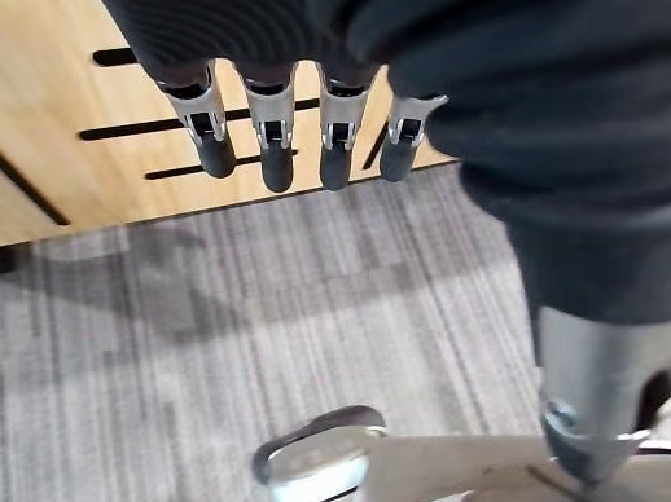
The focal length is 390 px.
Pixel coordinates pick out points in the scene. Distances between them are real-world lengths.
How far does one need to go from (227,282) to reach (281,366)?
0.166 metres

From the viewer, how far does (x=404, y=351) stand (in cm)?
65.3

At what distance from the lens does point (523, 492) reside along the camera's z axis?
0.326 ft

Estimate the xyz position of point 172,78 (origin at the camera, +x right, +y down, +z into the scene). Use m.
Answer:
(-0.044, -0.046, 0.107)

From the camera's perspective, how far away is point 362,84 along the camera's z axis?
0.132 meters

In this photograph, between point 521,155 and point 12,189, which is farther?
point 12,189

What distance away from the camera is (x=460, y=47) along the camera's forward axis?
5.3 cm

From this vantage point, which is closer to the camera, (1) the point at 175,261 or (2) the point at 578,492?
(2) the point at 578,492

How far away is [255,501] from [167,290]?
0.344m

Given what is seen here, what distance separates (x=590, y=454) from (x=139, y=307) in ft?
2.092

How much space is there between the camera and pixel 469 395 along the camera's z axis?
64.6 cm

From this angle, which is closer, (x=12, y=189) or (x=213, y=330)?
(x=12, y=189)

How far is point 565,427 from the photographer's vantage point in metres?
0.081

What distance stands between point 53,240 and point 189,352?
0.290m

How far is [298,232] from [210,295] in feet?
0.623

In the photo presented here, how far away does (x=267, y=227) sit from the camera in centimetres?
69.6

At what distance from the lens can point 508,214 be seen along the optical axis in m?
0.063

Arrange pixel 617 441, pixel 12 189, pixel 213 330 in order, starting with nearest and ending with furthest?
pixel 617 441, pixel 12 189, pixel 213 330

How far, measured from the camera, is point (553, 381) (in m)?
0.077

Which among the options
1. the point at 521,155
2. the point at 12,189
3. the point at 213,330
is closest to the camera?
the point at 521,155

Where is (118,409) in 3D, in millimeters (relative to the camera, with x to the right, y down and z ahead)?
(-314, 229, 539)

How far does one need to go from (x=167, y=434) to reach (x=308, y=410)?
0.207 m

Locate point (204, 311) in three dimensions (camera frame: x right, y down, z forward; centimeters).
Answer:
(-21.2, 9.7, 61.6)
